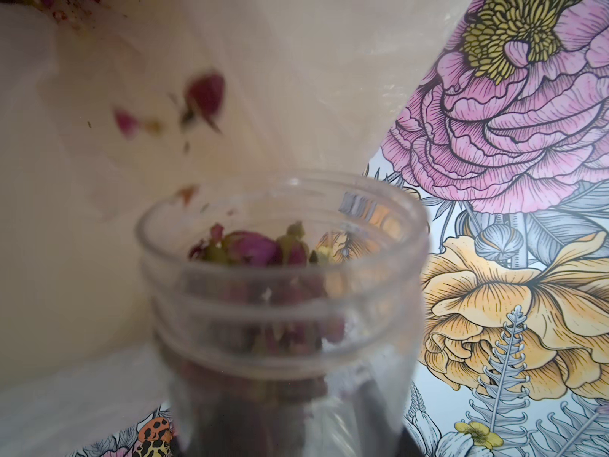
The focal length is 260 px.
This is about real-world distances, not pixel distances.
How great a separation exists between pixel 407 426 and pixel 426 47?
25.05 inches

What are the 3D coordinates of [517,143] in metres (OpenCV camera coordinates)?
(0.246, -0.092, 0.310)

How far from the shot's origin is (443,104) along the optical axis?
0.33 metres

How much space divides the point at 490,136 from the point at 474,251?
14.3 centimetres

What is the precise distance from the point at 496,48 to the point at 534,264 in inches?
9.75

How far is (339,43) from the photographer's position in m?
0.15

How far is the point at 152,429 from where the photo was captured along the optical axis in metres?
0.47

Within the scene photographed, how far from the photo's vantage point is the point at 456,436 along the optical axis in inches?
19.10

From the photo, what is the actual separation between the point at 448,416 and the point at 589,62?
1.728 feet

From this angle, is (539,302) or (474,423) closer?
(539,302)

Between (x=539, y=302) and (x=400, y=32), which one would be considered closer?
(x=400, y=32)

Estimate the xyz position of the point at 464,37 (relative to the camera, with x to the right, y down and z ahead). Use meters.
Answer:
(0.179, -0.200, 0.302)

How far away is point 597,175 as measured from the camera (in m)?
0.29

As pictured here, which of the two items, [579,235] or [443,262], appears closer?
[579,235]

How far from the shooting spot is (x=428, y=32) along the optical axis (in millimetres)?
146

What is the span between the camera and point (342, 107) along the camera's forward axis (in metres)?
0.15

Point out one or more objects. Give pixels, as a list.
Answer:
- clear plastic jar [281,301]

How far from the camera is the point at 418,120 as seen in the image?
350 mm
